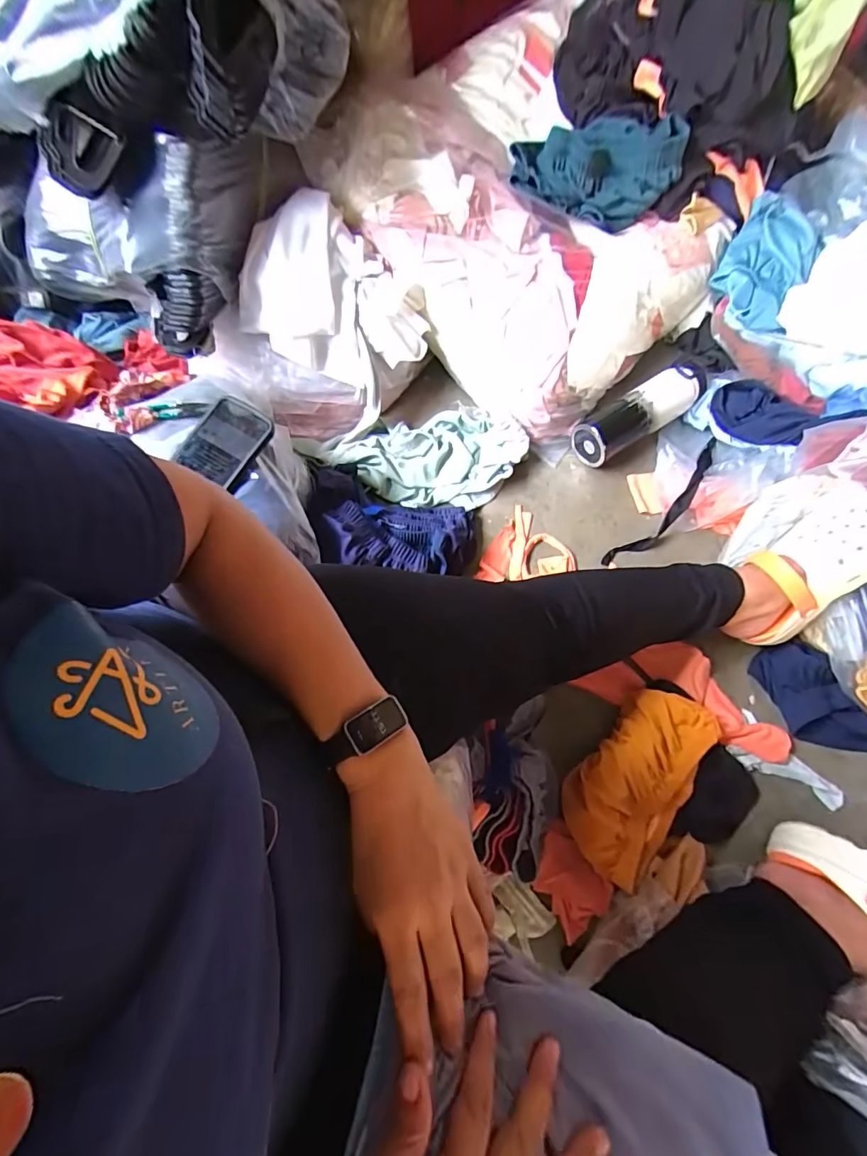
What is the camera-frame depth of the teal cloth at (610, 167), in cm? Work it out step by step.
Edge pixels: (510, 174), (680, 173)
Real span across the line of sight ≈ 27.7 cm
Span in pixels = √((680 - 510)² + (174 - 173)²) = 170 px
Focal length ≈ 490 px
Depth = focal length · real span / span in pixels = 490 · 27.7 / 170 = 79.8 cm
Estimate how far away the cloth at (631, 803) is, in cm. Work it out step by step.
Edge pixels: (690, 699), (588, 862)
Real span across the line of sight ≈ 24.8 cm
Span in pixels = √((690 - 588)² + (862 - 699)²) = 192 px
Depth = focal length · real span / span in pixels = 490 · 24.8 / 192 = 63.3 cm
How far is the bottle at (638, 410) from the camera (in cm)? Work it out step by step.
Edge pixels: (574, 455), (703, 372)
Real span across the line of sight ≈ 26.1 cm
Span in pixels = √((703 - 574)² + (455 - 372)²) = 153 px
Depth = focal length · real span / span in pixels = 490 · 26.1 / 153 = 83.6 cm
